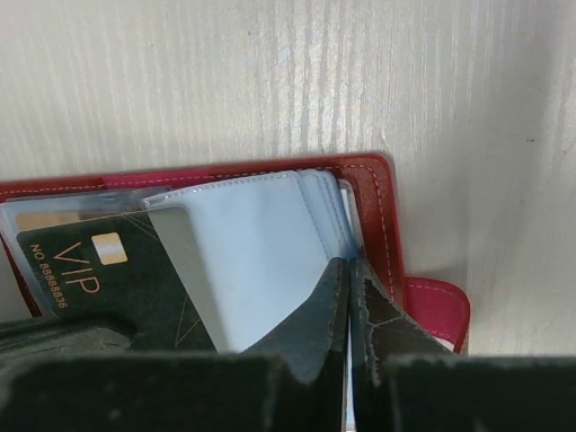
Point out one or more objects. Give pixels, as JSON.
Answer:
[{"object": "pale blue clear sleeve page", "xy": [250, 249]}]

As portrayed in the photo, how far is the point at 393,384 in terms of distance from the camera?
0.107 feet

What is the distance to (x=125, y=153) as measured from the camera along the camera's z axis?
171mm

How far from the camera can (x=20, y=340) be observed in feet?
0.58

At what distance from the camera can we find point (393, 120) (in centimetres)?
13.2

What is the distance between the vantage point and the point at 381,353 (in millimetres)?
76

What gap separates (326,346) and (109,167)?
0.12 metres

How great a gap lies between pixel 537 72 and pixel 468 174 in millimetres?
31

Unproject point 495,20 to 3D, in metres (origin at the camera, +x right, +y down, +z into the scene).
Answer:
(0.050, -0.047, 0.112)

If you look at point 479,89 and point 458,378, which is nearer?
point 458,378

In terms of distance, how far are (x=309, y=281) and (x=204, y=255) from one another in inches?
1.45

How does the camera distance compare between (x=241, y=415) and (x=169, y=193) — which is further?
(x=169, y=193)

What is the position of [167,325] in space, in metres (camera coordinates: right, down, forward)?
(-0.042, 0.039, 0.180)

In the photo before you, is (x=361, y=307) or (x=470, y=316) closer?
(x=361, y=307)

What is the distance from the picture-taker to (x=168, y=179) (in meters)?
0.17

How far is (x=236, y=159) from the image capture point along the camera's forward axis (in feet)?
0.51

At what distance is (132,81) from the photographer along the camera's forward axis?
6.23 inches
